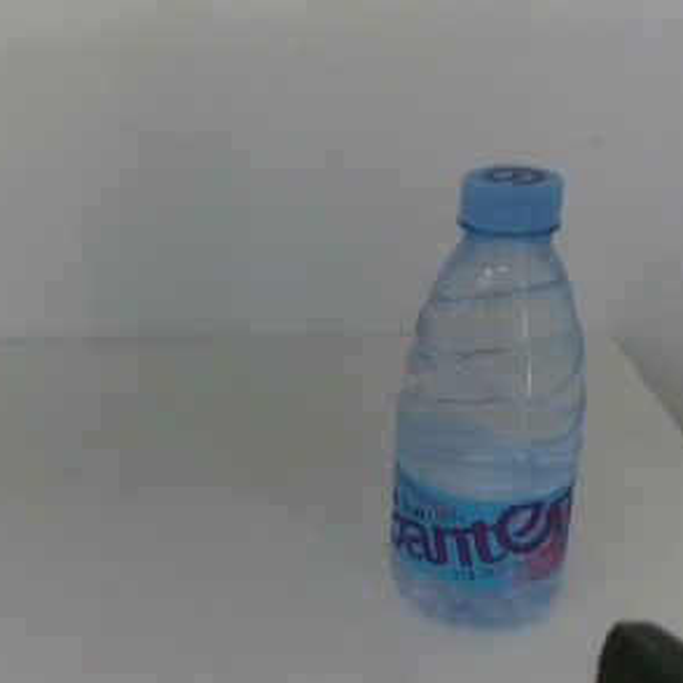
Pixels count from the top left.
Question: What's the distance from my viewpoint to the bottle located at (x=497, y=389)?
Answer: 14 in

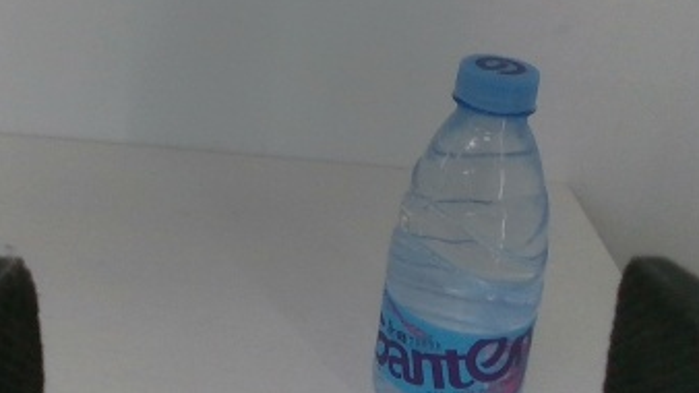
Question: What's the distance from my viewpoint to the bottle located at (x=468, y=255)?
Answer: 15 in

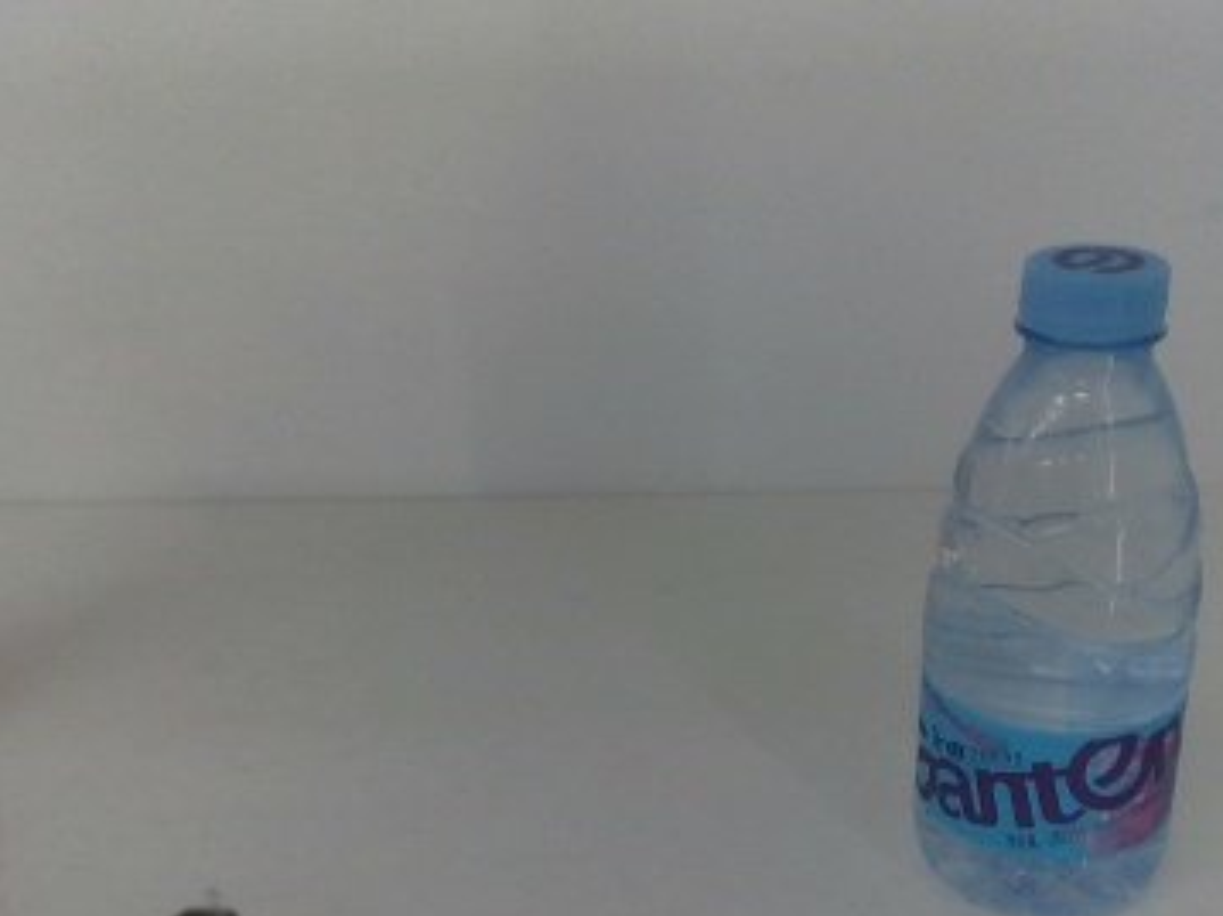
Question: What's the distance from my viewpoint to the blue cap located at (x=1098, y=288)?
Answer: 13 in

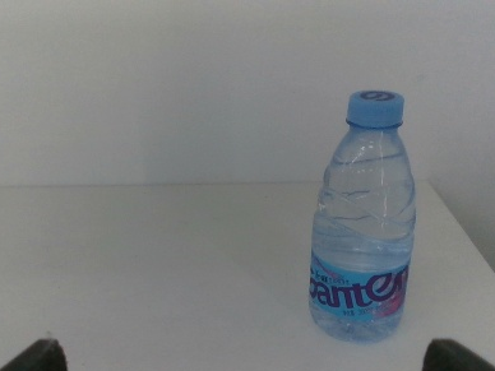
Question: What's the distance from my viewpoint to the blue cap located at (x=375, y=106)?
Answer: 13 in

